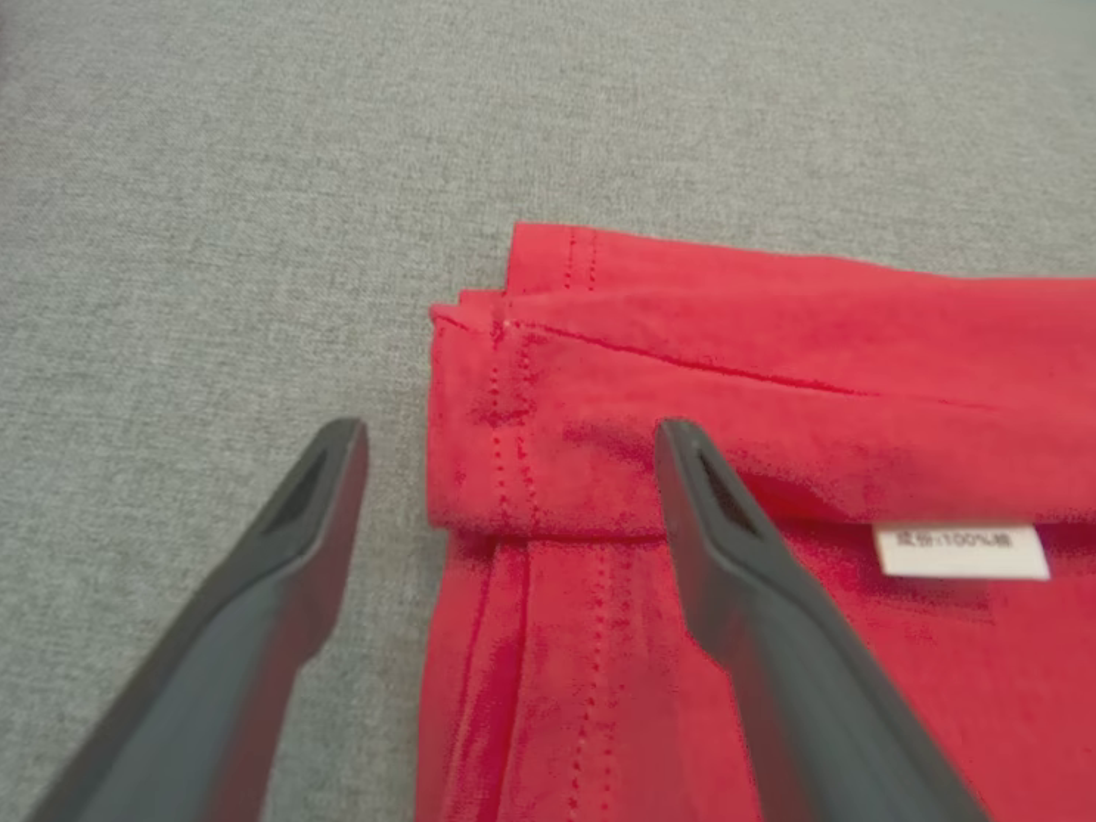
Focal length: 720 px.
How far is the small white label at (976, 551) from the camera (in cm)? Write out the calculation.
Actual size ≈ 2.8 cm
Opposite edges: (878, 551), (1043, 551)
Size in the image = 1043 − 878 = 165 px
Distance from the camera = focal length × actual size / size in the image = 720 × 2.8 / 165 = 12.2 cm
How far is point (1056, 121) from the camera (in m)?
0.237
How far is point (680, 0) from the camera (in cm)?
27.3
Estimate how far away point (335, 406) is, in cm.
14.6
